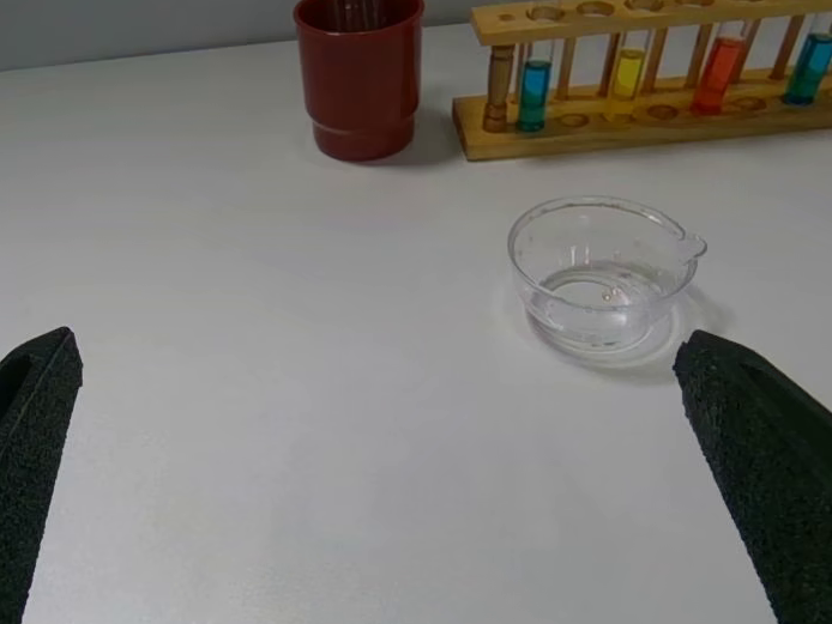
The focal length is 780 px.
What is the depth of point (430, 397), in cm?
37.1
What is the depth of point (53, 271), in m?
0.466
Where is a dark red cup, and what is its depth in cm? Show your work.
Pixel: (357, 61)
Edges: (302, 73), (418, 73)
Apparent size = 418 - 302 = 116 px
True size ≈ 7.2 cm
Depth = focal length · true size / apparent size = 780 · 7.2 / 116 = 48.4 cm
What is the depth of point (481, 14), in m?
0.457
